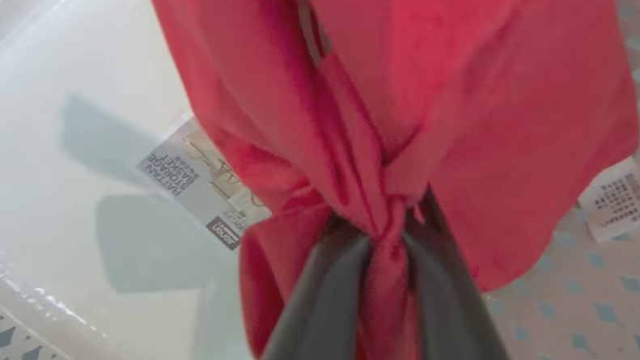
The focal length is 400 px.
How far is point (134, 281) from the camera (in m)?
0.183
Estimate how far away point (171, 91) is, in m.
0.169
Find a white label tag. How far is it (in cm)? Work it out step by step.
Pixel: (621, 206)
Endpoints: (606, 169), (630, 230)
Apparent span = sqrt((630 - 606)^2 + (230 - 169)^2) = 66 px
True span ≈ 2.8 cm
Distance = focal length * true span / apparent span = 400 * 2.8 / 66 = 17.0 cm
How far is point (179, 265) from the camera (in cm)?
18.8
